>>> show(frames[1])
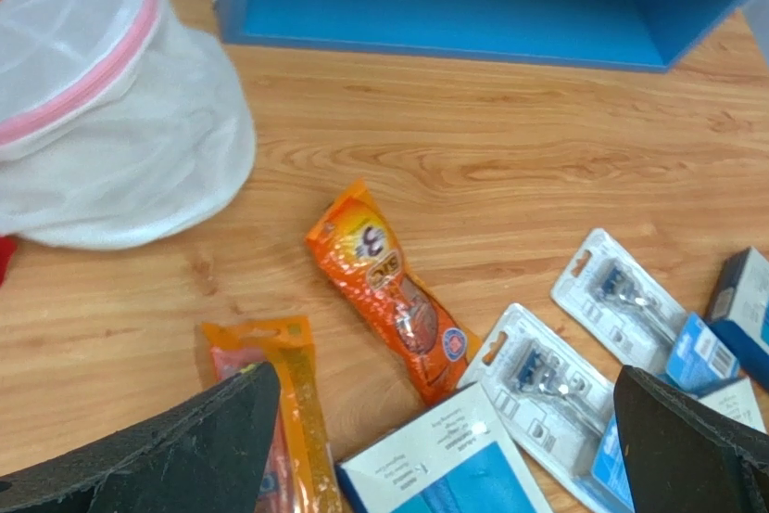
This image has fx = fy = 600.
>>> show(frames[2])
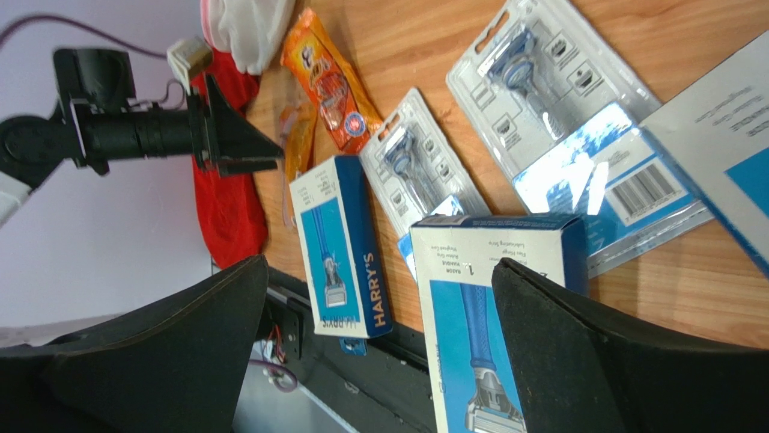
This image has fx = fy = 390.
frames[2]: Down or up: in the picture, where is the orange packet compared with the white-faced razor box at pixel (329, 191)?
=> Up.
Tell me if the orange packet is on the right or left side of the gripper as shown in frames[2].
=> Left.
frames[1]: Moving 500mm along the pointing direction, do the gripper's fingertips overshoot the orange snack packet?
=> Yes.
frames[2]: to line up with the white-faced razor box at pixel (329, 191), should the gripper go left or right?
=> Left.
